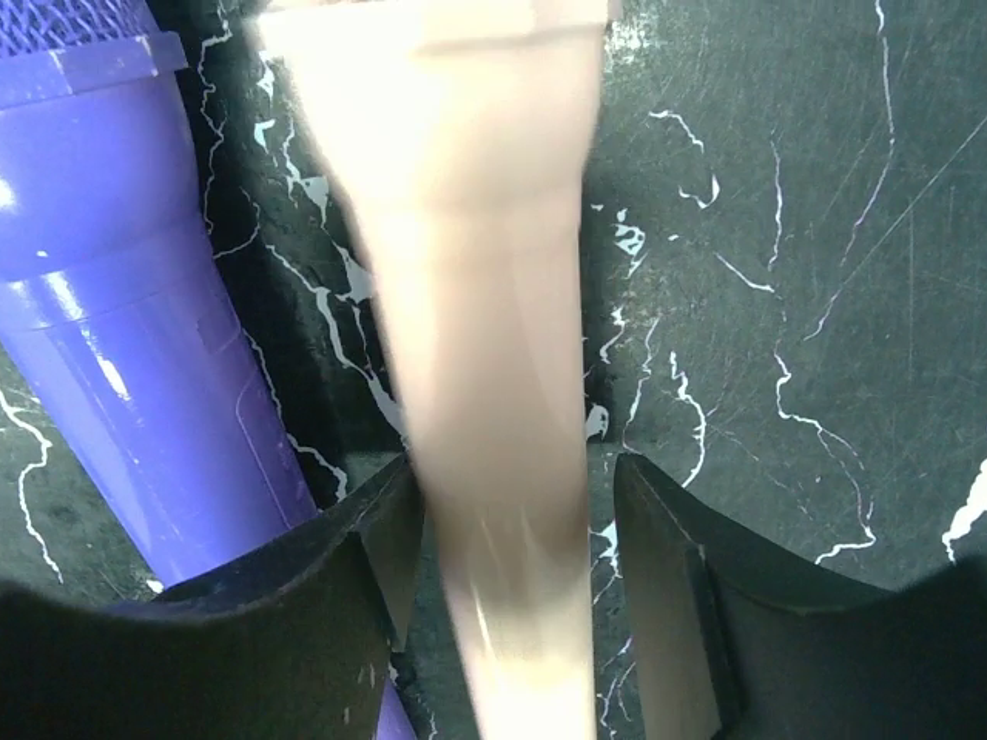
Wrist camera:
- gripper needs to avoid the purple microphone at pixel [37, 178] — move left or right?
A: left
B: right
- B
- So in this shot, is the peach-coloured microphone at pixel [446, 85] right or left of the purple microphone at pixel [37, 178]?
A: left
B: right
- B
